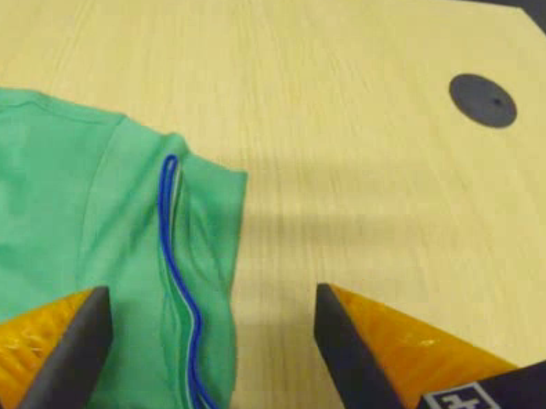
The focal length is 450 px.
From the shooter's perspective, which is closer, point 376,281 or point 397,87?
point 376,281

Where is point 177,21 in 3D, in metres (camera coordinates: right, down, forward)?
(-0.066, -0.146, 0.285)

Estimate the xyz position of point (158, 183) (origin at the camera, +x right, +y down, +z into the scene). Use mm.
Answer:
(-55, -11, 211)

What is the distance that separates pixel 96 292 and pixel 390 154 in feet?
0.569

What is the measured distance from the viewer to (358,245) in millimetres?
209

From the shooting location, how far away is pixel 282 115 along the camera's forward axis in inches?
9.79

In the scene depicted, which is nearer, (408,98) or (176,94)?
(176,94)

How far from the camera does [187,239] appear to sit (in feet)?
0.650

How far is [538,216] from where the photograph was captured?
23.3cm

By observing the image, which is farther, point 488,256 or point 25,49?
point 25,49

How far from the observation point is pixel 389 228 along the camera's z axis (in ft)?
0.709

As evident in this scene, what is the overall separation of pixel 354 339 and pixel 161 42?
24.2cm

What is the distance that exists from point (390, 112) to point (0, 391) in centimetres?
25.2

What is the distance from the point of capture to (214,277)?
0.190 meters

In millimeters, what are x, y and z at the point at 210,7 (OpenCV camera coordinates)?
(-44, -165, 299)

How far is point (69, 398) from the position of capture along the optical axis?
0.334ft

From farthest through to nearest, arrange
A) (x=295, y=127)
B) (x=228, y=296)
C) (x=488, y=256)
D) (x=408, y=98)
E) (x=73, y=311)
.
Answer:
(x=408, y=98), (x=295, y=127), (x=488, y=256), (x=228, y=296), (x=73, y=311)

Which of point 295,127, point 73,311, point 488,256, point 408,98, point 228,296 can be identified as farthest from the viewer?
point 408,98

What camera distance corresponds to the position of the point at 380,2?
0.337 m

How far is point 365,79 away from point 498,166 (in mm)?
108

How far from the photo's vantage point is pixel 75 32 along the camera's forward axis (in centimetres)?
26.3

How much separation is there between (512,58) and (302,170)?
24.0 cm

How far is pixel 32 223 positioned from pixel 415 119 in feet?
0.736
